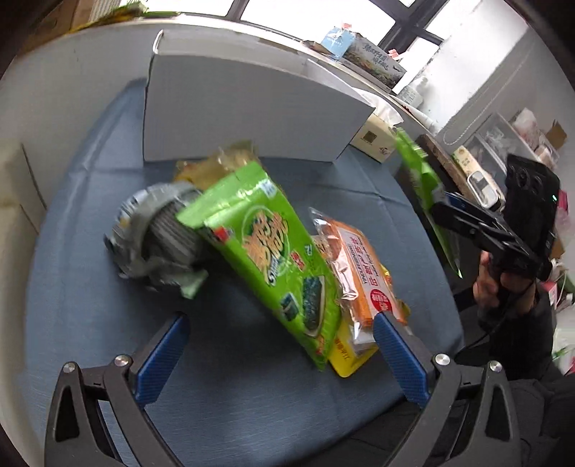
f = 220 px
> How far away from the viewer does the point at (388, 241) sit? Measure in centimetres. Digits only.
29.6
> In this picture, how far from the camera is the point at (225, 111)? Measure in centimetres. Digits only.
18.3
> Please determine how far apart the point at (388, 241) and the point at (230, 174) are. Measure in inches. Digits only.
9.9
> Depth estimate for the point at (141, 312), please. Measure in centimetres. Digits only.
12.8
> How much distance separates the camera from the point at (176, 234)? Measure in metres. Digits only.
0.108
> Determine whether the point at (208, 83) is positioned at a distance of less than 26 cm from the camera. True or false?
True.
